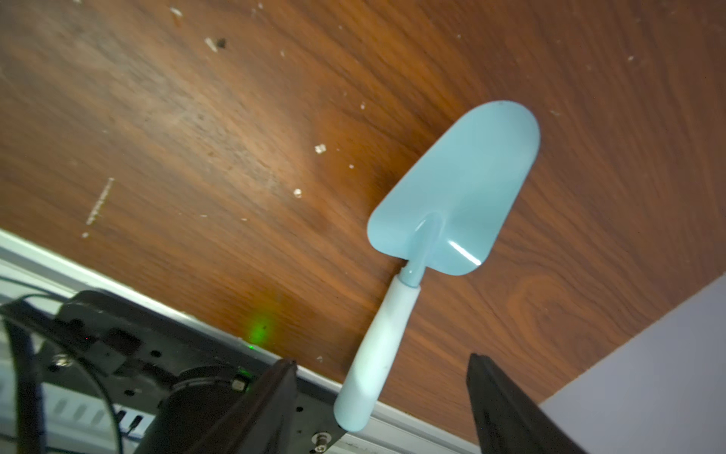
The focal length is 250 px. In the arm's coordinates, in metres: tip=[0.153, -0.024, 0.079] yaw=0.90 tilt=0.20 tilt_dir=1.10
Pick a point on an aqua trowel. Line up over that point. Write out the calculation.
Aqua trowel: pixel (459, 188)
Where the gripper would land: (354, 266)
Gap right in the image ≈ 0.053 m
Gap up in the image ≈ 0.049 m
Image right, in the arm's axes = (cos(yaw), sin(yaw)) = (cos(0.90), sin(0.90)) = (0.622, 0.783)
Image up, in the arm's axes = (-sin(yaw), cos(yaw)) = (-0.783, 0.622)
Move = gap right * image right + gap up * image up = 0.053 * (0.622, 0.783) + 0.049 * (-0.783, 0.622) = (-0.005, 0.072) m
Target = tip + move = (0.153, -0.024) + (-0.005, 0.072) = (0.148, 0.048) m
Length of the move = sqrt((-0.005)^2 + 0.072^2) = 0.072 m
Lined up already (within 0.02 m)? 0.072 >= 0.02, so no
